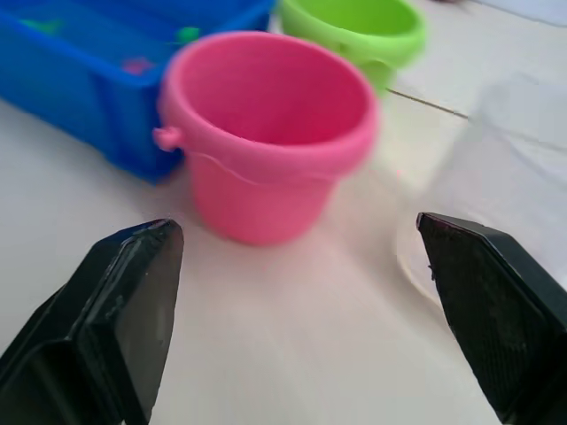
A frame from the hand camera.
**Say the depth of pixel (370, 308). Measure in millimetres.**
200 millimetres

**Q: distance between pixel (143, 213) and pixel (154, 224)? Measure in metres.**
0.143 metres

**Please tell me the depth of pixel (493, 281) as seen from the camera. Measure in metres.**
0.066 metres

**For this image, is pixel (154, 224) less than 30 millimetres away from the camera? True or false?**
false

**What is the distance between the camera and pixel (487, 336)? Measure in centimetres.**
6.8 centimetres

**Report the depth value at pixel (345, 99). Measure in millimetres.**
199 millimetres

